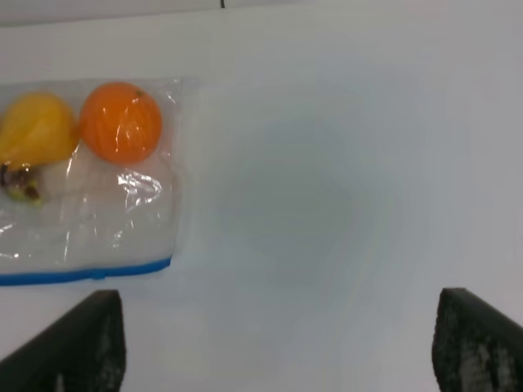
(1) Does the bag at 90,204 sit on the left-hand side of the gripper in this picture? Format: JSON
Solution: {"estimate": true}
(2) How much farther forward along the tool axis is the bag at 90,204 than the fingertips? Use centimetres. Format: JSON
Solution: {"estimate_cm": 33.4}
